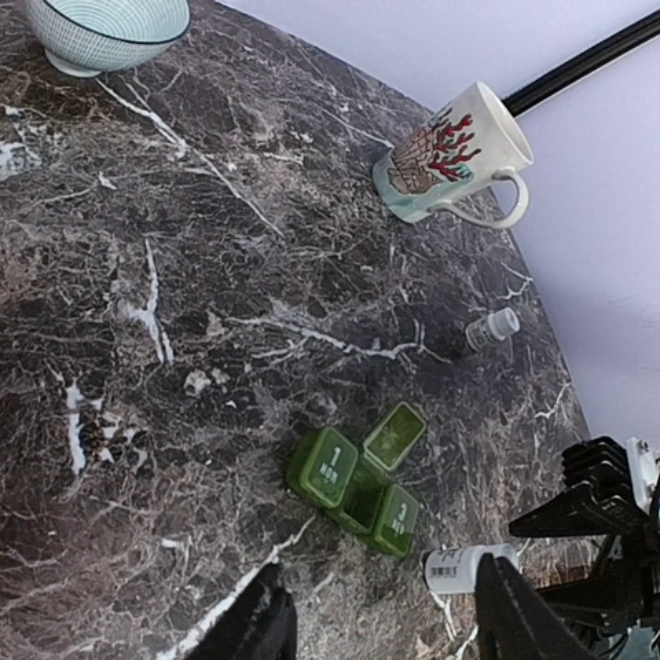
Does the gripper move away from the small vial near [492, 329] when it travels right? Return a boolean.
False

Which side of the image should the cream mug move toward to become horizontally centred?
Left

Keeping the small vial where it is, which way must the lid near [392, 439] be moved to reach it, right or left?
Right

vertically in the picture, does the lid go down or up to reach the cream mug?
Up

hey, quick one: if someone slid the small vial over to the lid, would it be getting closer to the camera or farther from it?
Closer

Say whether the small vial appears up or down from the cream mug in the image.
Down

